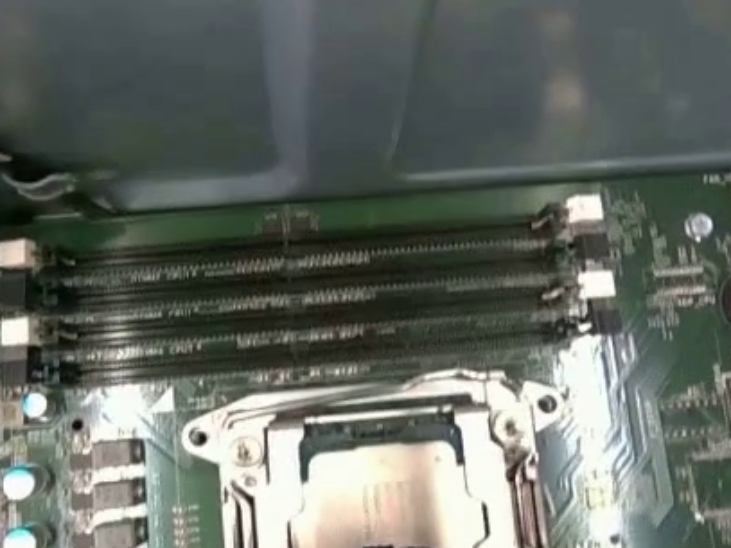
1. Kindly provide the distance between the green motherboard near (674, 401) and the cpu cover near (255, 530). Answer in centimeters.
about 12 cm
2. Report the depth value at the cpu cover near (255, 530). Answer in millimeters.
about 178 mm
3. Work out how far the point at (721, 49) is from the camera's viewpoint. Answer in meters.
about 0.15 m
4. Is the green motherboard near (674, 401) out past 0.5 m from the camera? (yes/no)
no
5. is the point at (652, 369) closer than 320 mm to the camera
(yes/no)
yes
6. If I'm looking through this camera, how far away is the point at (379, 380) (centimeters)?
about 19 cm
